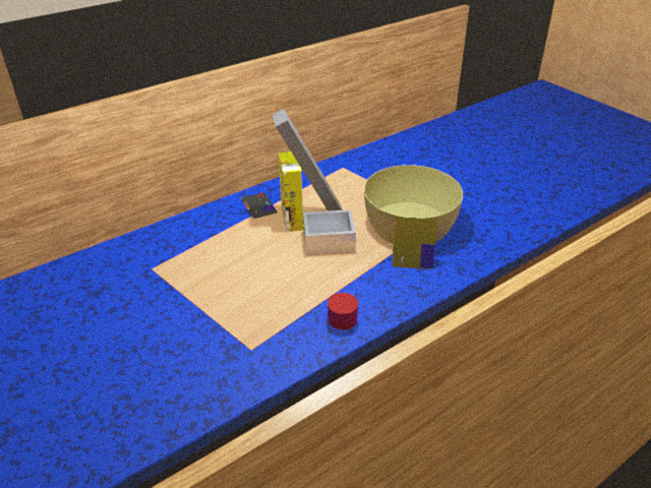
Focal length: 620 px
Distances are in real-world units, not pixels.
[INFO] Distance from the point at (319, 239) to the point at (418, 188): 273mm
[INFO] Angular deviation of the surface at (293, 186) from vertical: 0°
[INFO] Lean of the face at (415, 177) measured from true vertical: 7°
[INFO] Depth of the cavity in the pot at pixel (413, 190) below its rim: 79mm
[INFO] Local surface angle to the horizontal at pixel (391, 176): 84°
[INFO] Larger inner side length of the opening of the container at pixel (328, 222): 81mm
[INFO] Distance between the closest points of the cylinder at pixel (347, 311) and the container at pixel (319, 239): 149mm
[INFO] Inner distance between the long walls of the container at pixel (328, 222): 63mm
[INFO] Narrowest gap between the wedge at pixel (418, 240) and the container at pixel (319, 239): 70mm
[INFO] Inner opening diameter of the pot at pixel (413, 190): 187mm
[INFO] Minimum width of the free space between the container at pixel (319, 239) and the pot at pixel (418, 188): 29mm
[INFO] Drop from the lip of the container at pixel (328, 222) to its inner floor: 40mm
